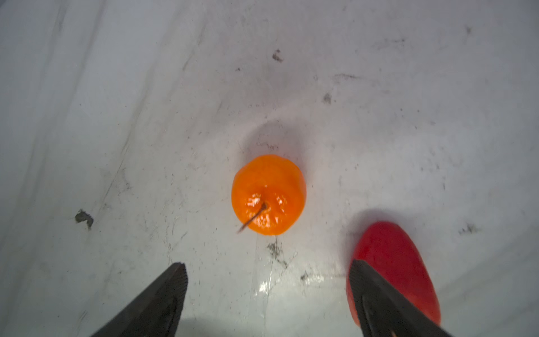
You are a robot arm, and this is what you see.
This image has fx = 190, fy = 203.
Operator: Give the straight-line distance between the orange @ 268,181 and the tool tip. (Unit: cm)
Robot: 5.8 cm away.
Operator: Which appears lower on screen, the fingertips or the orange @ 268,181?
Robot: The fingertips are lower in the frame.
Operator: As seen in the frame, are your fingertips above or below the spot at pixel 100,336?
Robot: In the frame, the fingertips are above the spot at pixel 100,336.
